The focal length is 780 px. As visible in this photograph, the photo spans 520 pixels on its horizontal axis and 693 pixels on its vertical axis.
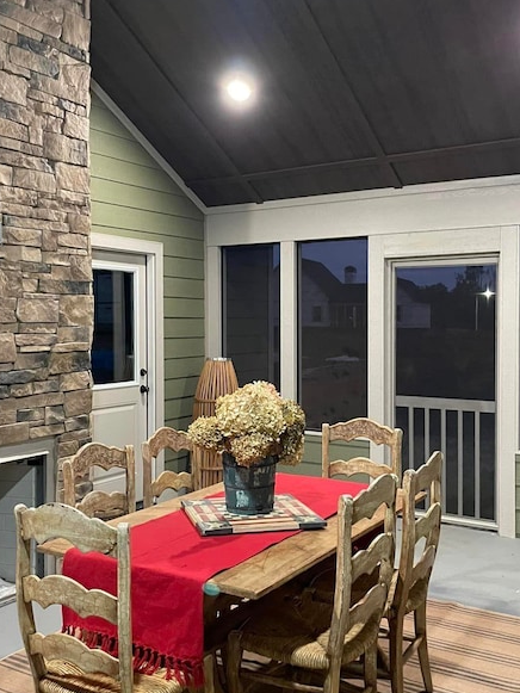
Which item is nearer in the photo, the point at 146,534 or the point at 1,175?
the point at 146,534

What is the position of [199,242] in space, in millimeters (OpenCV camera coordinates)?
(-497, -851, 6402)

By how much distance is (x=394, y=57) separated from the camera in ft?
15.3

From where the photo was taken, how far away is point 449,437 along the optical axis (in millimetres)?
5648

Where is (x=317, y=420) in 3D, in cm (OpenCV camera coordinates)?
(45, 58, 616)

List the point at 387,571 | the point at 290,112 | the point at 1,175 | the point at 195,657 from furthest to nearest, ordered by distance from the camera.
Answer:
the point at 290,112 > the point at 1,175 > the point at 387,571 > the point at 195,657

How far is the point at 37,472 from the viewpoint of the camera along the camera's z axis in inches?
168

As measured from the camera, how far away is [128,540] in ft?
6.85

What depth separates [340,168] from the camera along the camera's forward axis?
18.5 ft

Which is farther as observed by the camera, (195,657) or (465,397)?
(465,397)

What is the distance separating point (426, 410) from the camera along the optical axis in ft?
18.8

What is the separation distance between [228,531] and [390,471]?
1155 millimetres

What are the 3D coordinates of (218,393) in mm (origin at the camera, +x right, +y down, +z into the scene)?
(-305, 343, 5748)

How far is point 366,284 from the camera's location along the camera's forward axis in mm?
5882

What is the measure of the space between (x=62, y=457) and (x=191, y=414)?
1995 mm

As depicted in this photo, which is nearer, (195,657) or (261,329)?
(195,657)

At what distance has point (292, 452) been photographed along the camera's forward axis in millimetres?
2976

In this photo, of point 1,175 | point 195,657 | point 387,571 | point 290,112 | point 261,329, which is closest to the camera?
point 195,657

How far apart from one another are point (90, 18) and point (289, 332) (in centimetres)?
270

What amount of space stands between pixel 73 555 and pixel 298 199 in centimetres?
403

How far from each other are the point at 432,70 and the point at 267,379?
106 inches

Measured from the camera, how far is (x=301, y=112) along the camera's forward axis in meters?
5.26

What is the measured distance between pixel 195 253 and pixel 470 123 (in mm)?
2379
